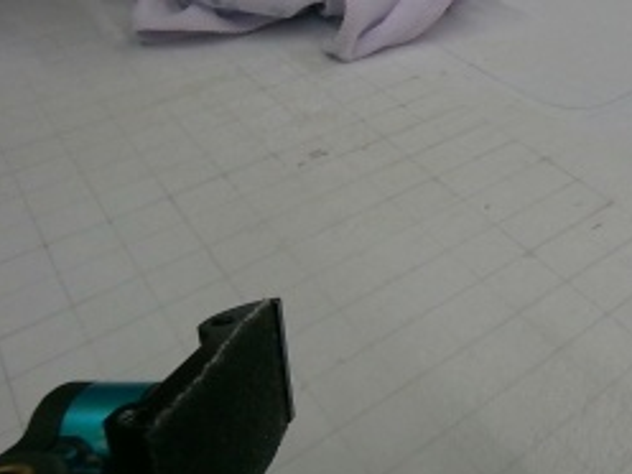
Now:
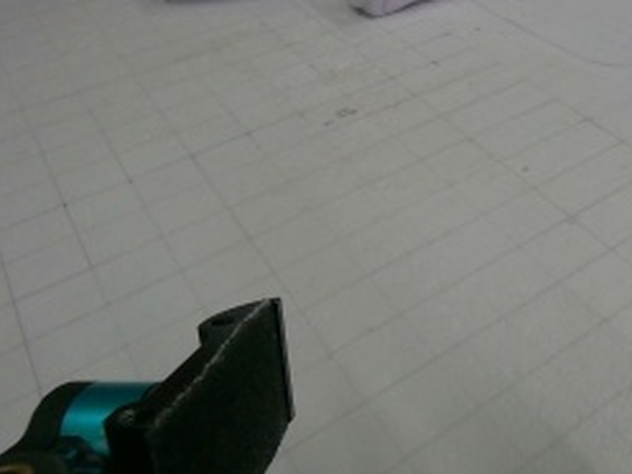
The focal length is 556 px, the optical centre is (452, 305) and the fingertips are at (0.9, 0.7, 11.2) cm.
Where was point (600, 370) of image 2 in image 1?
[555, 395]
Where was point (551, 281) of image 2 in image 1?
[511, 312]
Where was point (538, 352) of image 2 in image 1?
[499, 379]
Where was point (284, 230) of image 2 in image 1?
[259, 268]
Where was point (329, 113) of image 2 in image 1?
[302, 154]
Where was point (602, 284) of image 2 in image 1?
[558, 314]
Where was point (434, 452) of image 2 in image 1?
out of view
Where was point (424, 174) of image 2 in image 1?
[392, 212]
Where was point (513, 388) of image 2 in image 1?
[475, 413]
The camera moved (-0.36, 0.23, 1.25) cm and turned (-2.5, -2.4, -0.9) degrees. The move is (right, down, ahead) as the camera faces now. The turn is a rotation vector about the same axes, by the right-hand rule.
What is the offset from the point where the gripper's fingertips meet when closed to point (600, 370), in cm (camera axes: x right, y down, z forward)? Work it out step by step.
Match in image 1: (555, 395)
Lens distortion: small
Corrected for the turn = (555, 395) rotated by (2.5, 2.4, 0.9) degrees = (577, 373)
Disparity in x = 577 − 600 = -23 px
Pixels from centre = 577 − 452 = 125 px
Depth = (focal length × move right − pixels from centre × move ahead) ÷ disparity = (556 × (-0.36) − 125 × 1.25) ÷ (-23) = (-200.16 − 156.25) ÷ (-23) = -356.41 ÷ (-23) = 15.5 cm
Right of the camera = (x − centre x) × depth ÷ focal length = (600 − 452) × 15.5 ÷ 556 = 4.1 cm
Down from the camera = (y − centre y) × depth ÷ focal length = (370 − 305) × 15.5 ÷ 556 = 1.8 cm
From the fingertips = (right, down, depth) − fingertips = (4.1, 1.8, 15.5) − (0.9, 0.7, 11.2) = (3.2, 1.1, 4.3) cm
If I closed now, would that point be between the fingertips? no
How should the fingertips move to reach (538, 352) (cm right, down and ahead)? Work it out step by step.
Match in image 1: (499, 379)
Lens distortion: small
Corrected for the turn = (499, 379) rotated by (2.5, 2.4, 0.9) degrees = (521, 356)
Disparity in x = 521 − 538 = -17 px
Pixels from centre = 521 − 452 = 69 px
Depth = (focal length × move right − pixels from centre × move ahead) ÷ disparity = (556 × (-0.36) − 69 × 1.25) ÷ (-17) = (-200.16 − 86.25) ÷ (-17) = -286.41 ÷ (-17) = 16.8 cm
Right of the camera = (x − centre x) × depth ÷ focal length = (538 − 452) × 16.8 ÷ 556 = 2.6 cm
Down from the camera = (y − centre y) × depth ÷ focal length = (352 − 305) × 16.8 ÷ 556 = 1.4 cm
From the fingertips = (right, down, depth) − fingertips = (2.6, 1.4, 16.8) − (0.9, 0.7, 11.2) = (1.7, 0.7, 5.6) cm
If I closed now, would that point be between the fingertips? no
